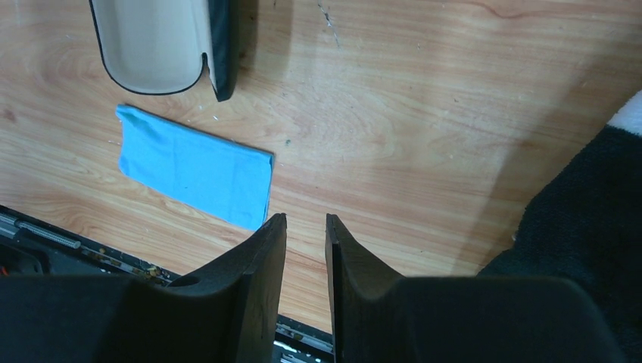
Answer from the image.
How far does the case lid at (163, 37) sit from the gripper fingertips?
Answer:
0.178 m.
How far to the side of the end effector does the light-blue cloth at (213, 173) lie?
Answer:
Left: 0.076 m.
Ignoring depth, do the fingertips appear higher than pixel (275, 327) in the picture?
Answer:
Yes.
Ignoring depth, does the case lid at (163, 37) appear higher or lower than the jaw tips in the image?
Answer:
Higher.
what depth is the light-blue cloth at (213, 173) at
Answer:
0.254 m.
